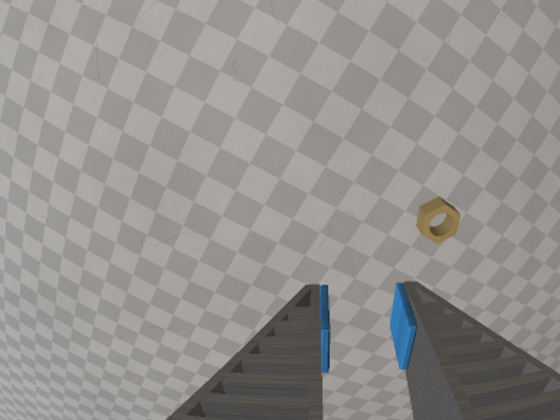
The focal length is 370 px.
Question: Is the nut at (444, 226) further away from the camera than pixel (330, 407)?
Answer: no

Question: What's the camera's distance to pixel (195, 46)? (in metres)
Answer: around 0.121 m

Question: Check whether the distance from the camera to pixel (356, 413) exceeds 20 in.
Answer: no

